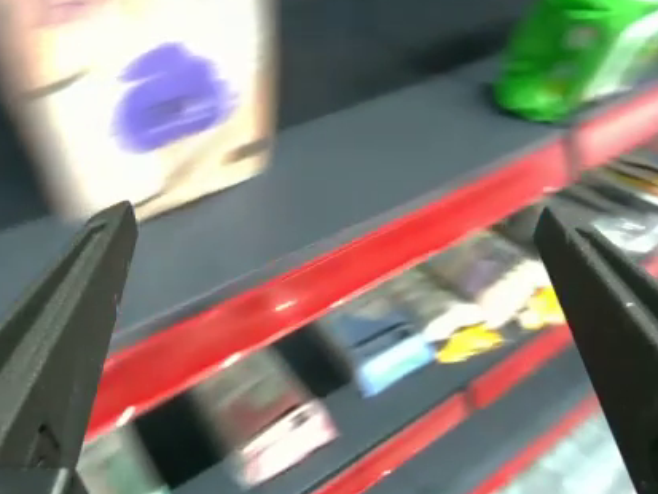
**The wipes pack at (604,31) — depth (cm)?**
41 cm.

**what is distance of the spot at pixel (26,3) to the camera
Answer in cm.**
26 cm.

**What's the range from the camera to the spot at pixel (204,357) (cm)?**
33 cm.

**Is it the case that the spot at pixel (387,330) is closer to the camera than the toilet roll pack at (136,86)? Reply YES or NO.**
NO.

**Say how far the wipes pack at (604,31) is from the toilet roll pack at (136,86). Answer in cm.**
35 cm.

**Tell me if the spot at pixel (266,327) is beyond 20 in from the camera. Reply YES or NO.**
NO.

